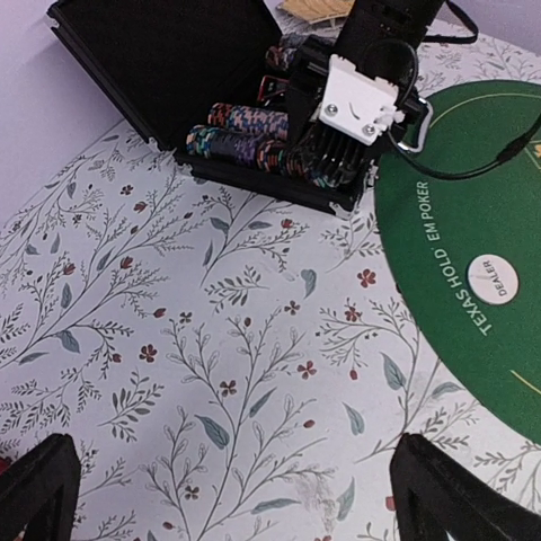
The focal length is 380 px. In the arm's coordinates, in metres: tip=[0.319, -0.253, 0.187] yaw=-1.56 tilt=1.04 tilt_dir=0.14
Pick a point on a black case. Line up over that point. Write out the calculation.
Black case: at (167, 59)
Spot straight below the gripper: (291, 476)
Offset right in the image ≈ -0.094 m
Offset up in the image ≈ 0.403 m
Image right, in the arm's axes = (cos(yaw), sin(yaw)) = (cos(-1.56), sin(-1.56)) = (0.011, -1.000)
Image up, in the arm's axes = (-sin(yaw), cos(yaw)) = (1.000, 0.011)
Move = offset right · image right + offset up · image up = -0.094 · (0.011, -1.000) + 0.403 · (1.000, 0.011) = (0.402, 0.098) m
Goal = tip + move = (0.319, -0.253) + (0.402, 0.098) = (0.721, -0.155) m
Distance to move = √(0.402² + 0.098²) = 0.414 m
Lined up to begin with (within 0.02 m)? 0.414 ≥ 0.02, so no
